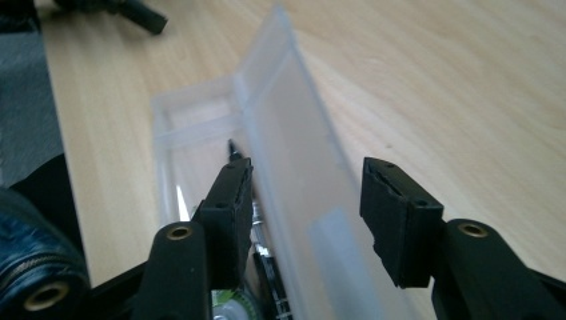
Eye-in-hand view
The surface at <262, 246> is at a depth of 8 inches.
The image puts the surface at <345, 64> at a depth of 10 inches.
The real-world distance between the surface at <63, 86> and the surface at <262, 246> is approximately 10 inches.
Of the surface at <323, 156> and the surface at <63, 86>, the one with the larger depth is the surface at <63, 86>.
